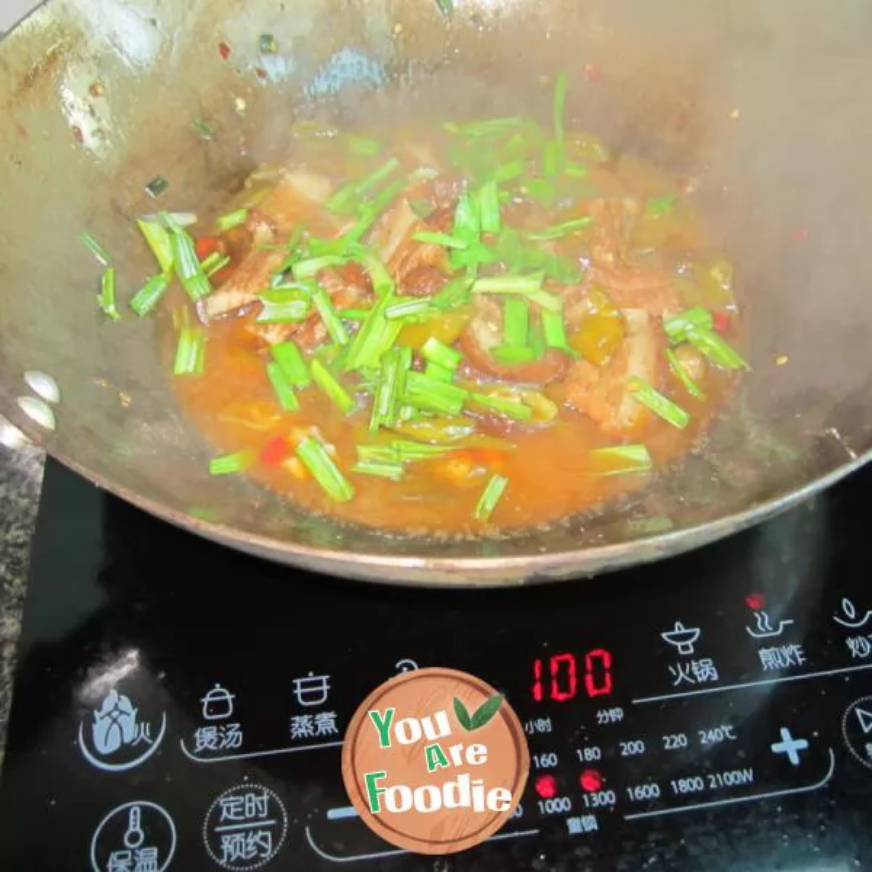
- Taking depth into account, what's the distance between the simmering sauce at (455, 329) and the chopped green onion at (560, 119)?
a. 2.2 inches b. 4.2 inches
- b. 4.2 inches
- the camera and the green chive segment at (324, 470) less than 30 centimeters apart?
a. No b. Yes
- a. No
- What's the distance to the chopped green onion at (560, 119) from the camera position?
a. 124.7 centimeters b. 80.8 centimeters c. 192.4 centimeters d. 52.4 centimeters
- d. 52.4 centimeters
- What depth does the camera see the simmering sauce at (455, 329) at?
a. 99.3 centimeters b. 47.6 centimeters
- b. 47.6 centimeters
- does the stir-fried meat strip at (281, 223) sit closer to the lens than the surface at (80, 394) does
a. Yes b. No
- b. No
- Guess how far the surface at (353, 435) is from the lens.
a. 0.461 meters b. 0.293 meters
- a. 0.461 meters
